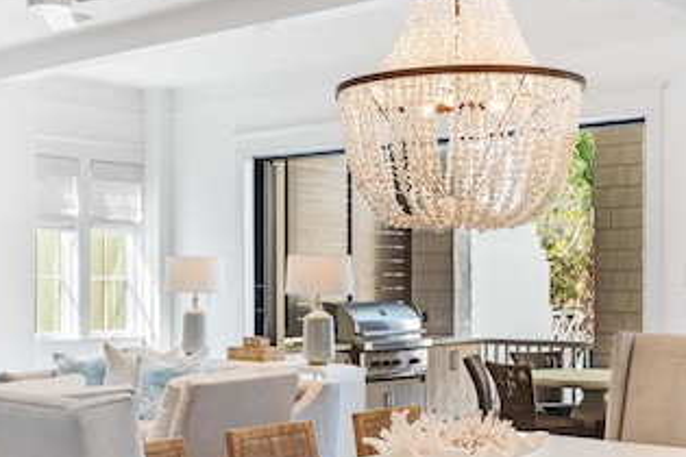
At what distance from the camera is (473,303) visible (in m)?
9.82

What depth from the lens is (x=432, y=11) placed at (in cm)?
319

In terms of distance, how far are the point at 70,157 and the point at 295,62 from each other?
181 centimetres

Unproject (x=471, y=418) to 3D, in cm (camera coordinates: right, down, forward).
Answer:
(35, 53, 324)

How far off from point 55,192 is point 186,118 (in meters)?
1.23

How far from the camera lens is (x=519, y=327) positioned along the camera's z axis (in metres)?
9.88

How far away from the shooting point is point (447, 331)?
957 cm

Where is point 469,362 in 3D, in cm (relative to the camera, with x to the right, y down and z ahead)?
(75, 80, 701)

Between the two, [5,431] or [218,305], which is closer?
[5,431]

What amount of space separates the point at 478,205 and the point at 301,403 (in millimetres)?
2192

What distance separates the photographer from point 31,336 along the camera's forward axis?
25.8ft

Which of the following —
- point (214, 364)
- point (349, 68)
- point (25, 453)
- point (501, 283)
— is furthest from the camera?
point (501, 283)

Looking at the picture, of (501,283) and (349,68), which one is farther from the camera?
(501,283)

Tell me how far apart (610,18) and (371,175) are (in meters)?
3.88

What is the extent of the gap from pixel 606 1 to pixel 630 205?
350cm

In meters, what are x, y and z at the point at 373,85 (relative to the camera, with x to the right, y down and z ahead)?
(0.08, -0.38, 3.11)

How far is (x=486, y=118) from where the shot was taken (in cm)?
310

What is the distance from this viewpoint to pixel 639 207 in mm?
9356

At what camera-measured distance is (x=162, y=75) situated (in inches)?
327

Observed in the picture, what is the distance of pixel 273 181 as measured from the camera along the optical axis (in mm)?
8816

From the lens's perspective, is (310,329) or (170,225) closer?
(310,329)

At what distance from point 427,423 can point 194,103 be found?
5968 mm

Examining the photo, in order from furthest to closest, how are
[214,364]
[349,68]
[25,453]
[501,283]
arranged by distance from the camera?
[501,283] > [349,68] > [214,364] > [25,453]
